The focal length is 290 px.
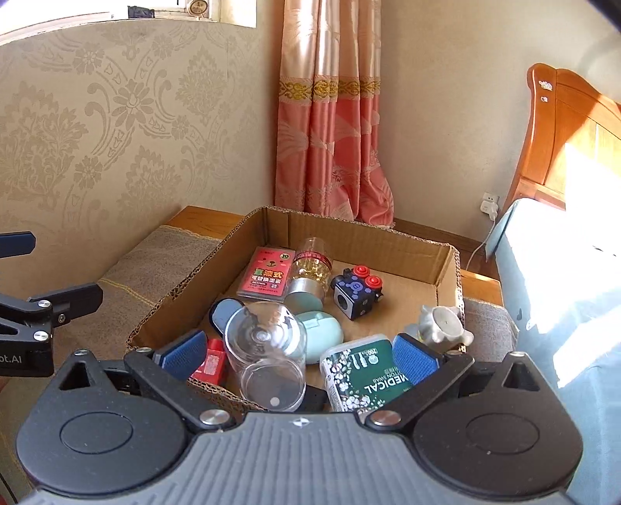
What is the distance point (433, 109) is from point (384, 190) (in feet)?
1.486

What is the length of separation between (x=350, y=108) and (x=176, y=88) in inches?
23.95

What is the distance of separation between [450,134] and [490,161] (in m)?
0.234

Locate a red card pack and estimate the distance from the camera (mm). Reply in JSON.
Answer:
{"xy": [268, 274], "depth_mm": 344}

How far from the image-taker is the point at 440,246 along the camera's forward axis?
0.320m

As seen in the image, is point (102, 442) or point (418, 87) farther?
point (418, 87)

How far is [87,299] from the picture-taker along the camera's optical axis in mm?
133

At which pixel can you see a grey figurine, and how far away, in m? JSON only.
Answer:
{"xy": [442, 326], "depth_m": 0.200}

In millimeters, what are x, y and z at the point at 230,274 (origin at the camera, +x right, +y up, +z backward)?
(-83, -9, -338)

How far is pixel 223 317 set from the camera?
0.901 ft

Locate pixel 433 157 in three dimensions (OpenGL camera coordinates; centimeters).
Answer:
(62.3, 51.0, -118.2)

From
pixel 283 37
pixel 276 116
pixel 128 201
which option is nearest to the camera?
pixel 128 201

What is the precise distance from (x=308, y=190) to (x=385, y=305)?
64.4cm

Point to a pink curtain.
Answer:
(333, 136)

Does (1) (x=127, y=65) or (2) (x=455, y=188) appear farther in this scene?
(2) (x=455, y=188)

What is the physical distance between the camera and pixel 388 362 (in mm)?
213

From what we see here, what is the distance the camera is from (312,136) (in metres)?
0.776

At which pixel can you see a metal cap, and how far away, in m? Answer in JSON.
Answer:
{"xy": [306, 289], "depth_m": 0.281}

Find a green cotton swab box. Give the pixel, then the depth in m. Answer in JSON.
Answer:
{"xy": [363, 372], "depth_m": 0.209}

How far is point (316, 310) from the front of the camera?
11.24 inches

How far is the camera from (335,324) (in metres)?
0.267

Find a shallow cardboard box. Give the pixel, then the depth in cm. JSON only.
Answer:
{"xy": [373, 245], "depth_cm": 35.3}

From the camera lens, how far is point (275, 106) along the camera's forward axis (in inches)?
30.62
